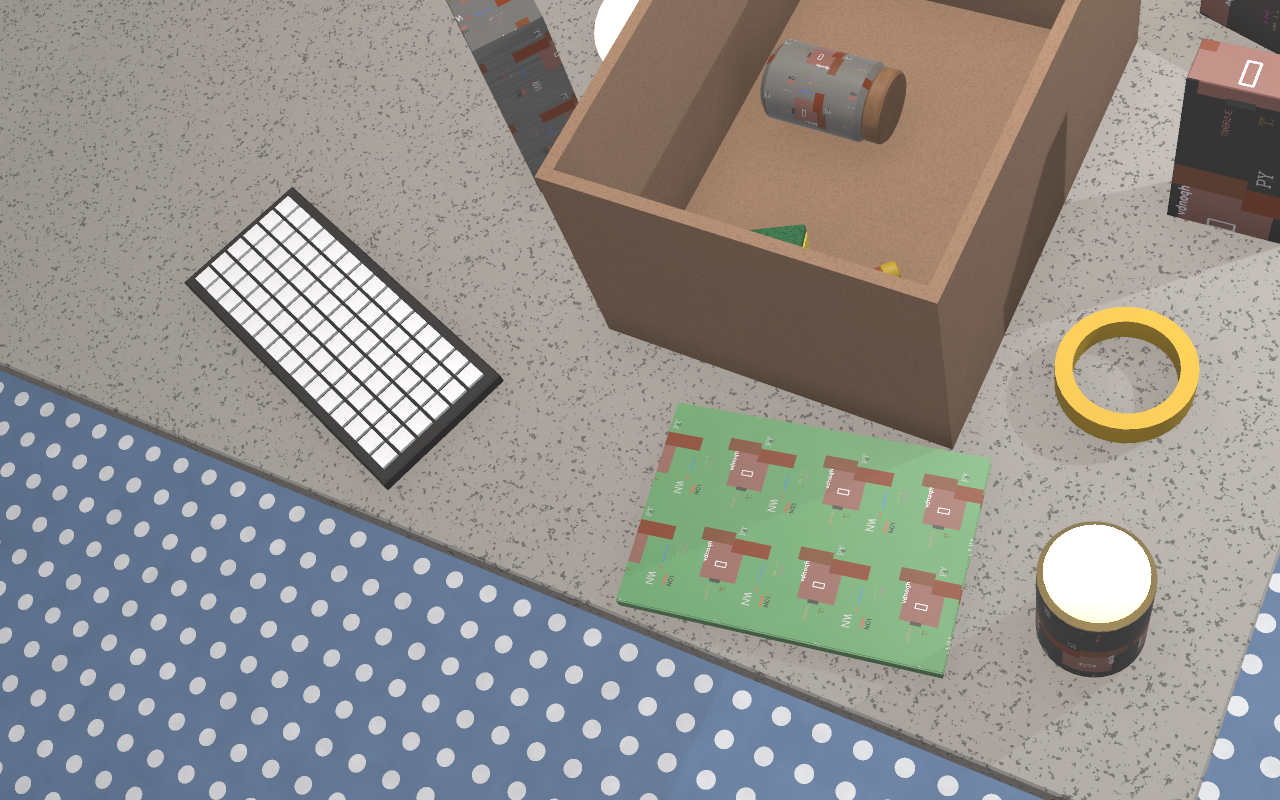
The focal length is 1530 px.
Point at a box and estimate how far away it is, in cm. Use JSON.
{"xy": [519, 70], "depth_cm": 121.0}
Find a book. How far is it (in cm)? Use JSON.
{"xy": [808, 537], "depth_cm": 113.1}
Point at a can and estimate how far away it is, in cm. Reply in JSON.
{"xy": [1094, 598], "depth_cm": 96.4}
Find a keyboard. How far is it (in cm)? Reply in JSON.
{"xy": [344, 336], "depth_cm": 130.3}
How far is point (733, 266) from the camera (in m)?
1.049
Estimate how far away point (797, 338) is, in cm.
110.4
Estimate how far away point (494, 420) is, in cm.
124.9
